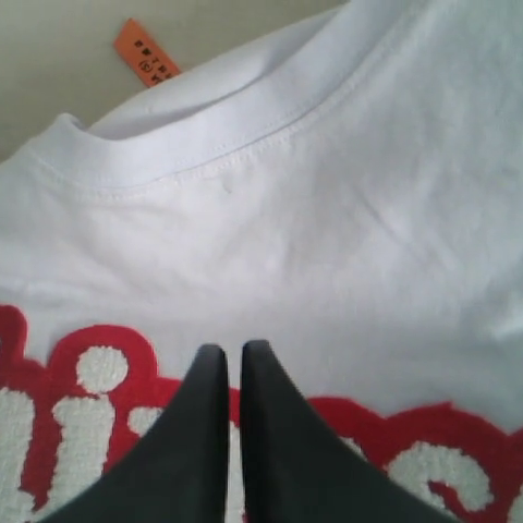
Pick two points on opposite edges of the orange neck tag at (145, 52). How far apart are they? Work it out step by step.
Real size ≈ 1.4 cm
Opposite edges: (130, 67), (156, 44)
Apparent size = √((156 − 130)² + (67 − 44)²) = 35 px
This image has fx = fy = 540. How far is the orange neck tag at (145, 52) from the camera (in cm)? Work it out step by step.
Depth = focal length × real size / apparent size = 540 × 1.4 / 35 = 21.6 cm
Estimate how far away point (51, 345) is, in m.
0.19
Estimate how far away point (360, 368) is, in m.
0.18
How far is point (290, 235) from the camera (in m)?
0.18
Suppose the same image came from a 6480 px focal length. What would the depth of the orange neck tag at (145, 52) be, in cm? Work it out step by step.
Depth = focal length × real size / apparent size = 6480 × 1.4 / 35 = 259.2 cm
